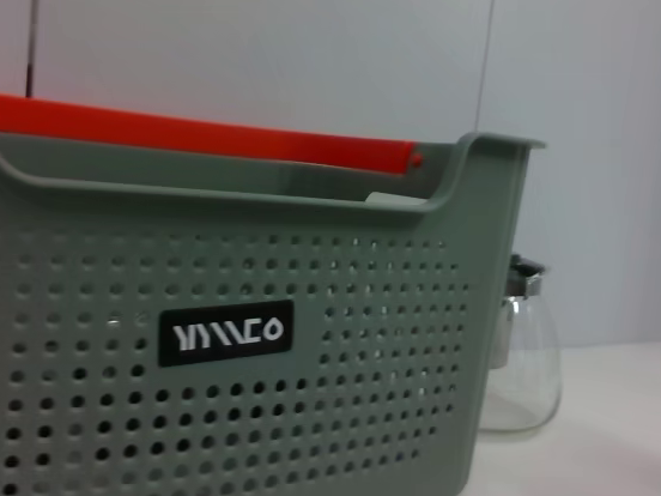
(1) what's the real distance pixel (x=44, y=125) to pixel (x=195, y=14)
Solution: 14 cm
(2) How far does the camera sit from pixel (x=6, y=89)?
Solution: 47 cm
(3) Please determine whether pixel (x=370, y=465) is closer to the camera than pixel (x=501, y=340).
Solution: yes
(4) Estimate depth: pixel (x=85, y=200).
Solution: 25 cm
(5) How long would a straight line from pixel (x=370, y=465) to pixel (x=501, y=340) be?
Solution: 20 cm
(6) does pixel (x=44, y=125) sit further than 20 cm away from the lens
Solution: yes
